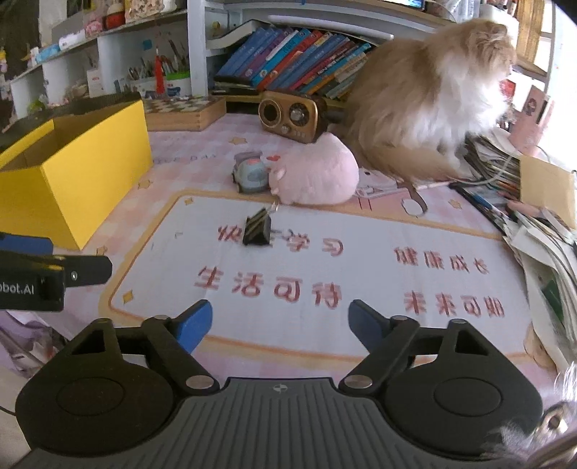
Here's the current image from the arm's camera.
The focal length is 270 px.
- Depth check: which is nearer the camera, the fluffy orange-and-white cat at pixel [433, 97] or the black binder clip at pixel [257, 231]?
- The black binder clip
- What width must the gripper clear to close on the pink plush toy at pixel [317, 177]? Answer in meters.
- 0.106 meters
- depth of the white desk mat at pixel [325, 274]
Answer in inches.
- 10.0 inches
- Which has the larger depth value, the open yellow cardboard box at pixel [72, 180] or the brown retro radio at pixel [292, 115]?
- The brown retro radio
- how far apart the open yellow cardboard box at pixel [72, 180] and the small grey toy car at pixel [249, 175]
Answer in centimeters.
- 21.6 centimeters
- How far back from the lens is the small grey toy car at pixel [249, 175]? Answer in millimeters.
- 328 millimeters
